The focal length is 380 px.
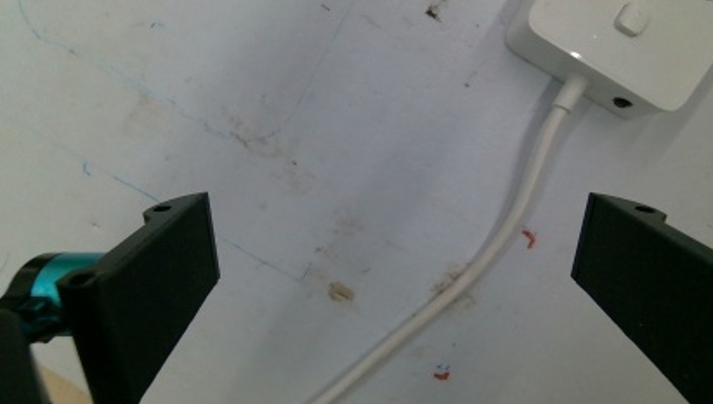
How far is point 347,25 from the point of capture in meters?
0.206

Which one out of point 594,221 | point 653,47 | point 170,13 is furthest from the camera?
point 170,13

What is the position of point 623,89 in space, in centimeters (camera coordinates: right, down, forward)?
(12.7, -5.4, 17.6)

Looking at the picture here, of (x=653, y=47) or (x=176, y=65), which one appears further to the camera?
(x=176, y=65)

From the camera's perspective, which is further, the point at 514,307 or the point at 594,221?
the point at 514,307

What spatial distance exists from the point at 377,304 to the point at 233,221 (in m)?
0.096

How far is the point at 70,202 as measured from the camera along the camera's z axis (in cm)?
22.2

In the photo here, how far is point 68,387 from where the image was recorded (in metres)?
0.232

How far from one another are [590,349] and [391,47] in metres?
0.207

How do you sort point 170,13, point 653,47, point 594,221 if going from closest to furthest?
point 594,221
point 653,47
point 170,13

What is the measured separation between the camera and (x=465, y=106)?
20.7 centimetres

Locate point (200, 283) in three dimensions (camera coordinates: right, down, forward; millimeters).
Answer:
(-38, 20, 90)

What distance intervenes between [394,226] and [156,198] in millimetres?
139

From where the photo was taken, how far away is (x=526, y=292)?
8.43 inches

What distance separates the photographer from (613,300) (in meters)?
0.088

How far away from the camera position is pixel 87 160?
0.219m

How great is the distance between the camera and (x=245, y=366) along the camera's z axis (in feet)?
0.739

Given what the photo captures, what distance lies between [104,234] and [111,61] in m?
0.101

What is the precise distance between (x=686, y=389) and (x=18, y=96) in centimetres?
31.3

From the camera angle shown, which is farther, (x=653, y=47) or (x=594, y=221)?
(x=653, y=47)

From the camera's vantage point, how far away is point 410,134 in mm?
209

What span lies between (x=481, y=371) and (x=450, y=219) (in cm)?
9.2

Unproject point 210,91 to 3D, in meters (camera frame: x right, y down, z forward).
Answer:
(-0.083, -0.063, 0.212)
